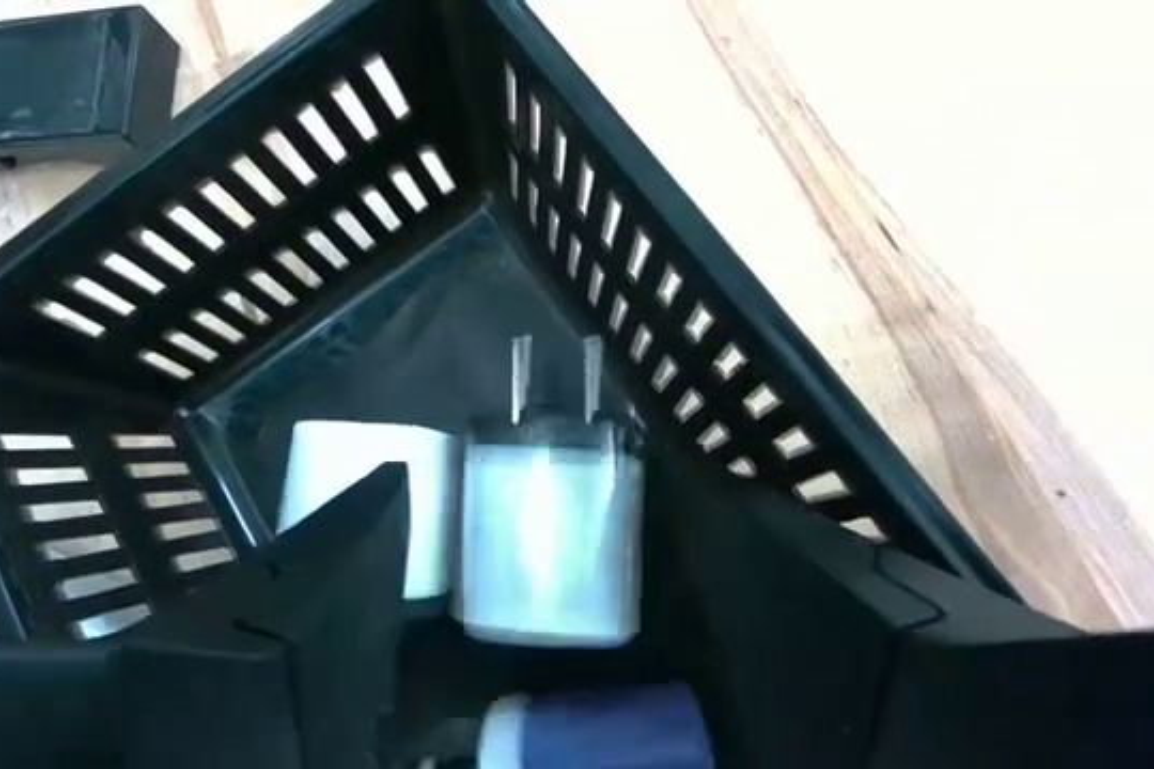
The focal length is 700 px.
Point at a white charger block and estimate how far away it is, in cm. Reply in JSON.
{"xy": [548, 594], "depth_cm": 10.5}
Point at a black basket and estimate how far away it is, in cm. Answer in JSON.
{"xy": [182, 319], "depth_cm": 13.4}
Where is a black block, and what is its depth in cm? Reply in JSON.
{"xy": [43, 88], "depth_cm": 16.3}
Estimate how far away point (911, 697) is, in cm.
5.6
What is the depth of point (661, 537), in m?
0.130
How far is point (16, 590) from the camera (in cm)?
10.2
